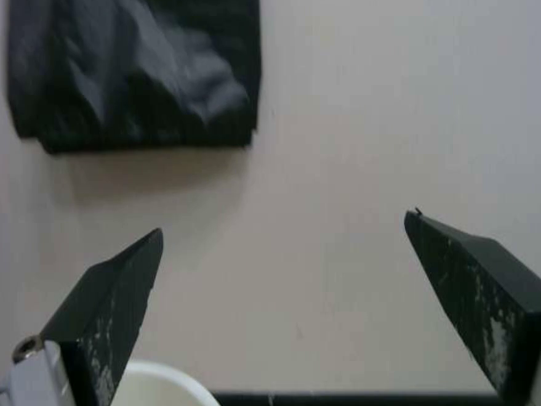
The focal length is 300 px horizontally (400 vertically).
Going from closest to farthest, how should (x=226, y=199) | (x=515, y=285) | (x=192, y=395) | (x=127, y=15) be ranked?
1. (x=515, y=285)
2. (x=192, y=395)
3. (x=127, y=15)
4. (x=226, y=199)

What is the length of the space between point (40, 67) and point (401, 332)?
66.6 centimetres

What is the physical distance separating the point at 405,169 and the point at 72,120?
0.51 meters

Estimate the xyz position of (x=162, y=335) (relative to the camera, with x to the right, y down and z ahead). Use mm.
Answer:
(-205, 187, 563)

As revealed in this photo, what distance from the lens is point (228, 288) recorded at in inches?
21.59

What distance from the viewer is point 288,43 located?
461 millimetres

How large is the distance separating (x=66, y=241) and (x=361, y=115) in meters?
0.53

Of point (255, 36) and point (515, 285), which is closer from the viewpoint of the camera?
point (515, 285)

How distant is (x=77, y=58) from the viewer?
1.255ft

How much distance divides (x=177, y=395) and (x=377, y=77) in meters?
0.43

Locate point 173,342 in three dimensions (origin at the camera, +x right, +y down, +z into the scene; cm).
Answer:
(-18.4, 19.9, 56.7)

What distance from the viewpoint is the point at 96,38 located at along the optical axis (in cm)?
38.3

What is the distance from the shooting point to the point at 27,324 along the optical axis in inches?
21.44

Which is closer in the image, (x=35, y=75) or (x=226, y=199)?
(x=35, y=75)

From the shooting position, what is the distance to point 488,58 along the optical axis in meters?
0.48

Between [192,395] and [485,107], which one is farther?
[485,107]

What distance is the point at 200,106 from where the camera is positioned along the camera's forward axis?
0.41m

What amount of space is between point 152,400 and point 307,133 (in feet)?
1.16

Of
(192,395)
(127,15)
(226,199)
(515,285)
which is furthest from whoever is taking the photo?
(226,199)

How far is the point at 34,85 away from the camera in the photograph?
37.0 cm

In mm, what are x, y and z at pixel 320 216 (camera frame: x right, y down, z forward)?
(86, 17, 526)

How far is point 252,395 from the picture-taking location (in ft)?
1.96

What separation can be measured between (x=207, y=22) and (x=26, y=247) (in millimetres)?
433
